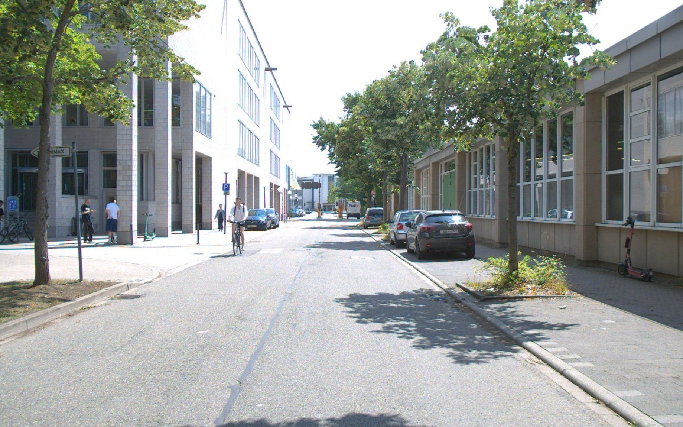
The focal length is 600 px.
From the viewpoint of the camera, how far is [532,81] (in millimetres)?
10033

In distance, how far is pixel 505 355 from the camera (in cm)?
657

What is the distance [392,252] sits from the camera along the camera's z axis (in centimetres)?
2190

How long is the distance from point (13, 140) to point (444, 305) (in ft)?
109

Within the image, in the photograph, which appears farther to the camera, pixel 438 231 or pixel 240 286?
pixel 438 231

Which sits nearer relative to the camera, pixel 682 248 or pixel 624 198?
pixel 682 248

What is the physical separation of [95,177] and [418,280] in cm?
2750

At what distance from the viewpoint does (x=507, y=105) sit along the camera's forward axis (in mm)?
11067

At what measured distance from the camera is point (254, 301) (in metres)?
10.0

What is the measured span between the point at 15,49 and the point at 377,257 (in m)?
12.5

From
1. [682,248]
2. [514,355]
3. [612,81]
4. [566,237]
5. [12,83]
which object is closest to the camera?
[514,355]

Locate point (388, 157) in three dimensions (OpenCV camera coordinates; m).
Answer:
(2.23, -2.57, 28.69)

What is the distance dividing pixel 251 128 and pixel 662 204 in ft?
170

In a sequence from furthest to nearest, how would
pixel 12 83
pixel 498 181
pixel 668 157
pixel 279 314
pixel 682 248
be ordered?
pixel 498 181
pixel 668 157
pixel 682 248
pixel 12 83
pixel 279 314

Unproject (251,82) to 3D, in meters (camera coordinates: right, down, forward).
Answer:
(-9.16, -12.70, 60.96)

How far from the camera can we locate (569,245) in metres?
16.9

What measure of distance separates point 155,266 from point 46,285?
5474 mm

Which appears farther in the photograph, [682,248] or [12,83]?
[682,248]

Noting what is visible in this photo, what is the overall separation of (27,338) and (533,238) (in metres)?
16.1

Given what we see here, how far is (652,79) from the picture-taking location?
1526cm

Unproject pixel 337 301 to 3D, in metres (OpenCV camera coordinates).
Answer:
(-0.06, 1.41, 10.07)

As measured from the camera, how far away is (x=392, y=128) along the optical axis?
26.6m

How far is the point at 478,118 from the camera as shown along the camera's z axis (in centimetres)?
1101
